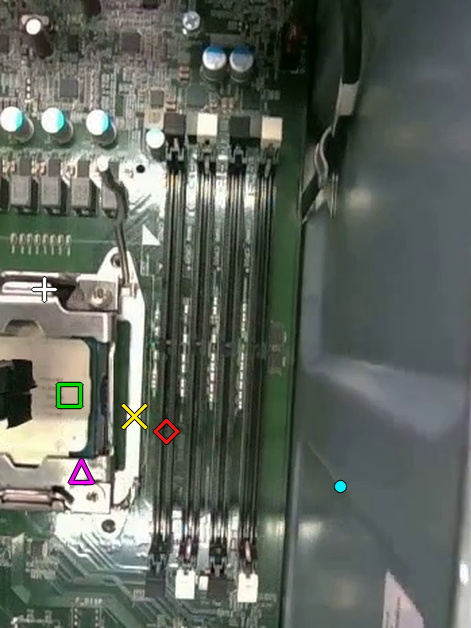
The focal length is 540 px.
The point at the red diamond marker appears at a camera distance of 18.7 centimeters.
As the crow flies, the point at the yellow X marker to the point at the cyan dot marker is 8.7 centimeters.
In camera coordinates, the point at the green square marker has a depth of 18.0 centimeters.
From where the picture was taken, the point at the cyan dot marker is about 12.4 centimeters away.
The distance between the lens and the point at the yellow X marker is 18.6 centimeters.
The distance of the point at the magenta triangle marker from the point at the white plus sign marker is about 6.4 centimeters.
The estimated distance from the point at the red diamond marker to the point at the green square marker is 3.6 centimeters.
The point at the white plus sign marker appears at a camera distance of 18.1 centimeters.
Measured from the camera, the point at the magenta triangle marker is 18.0 centimeters away.
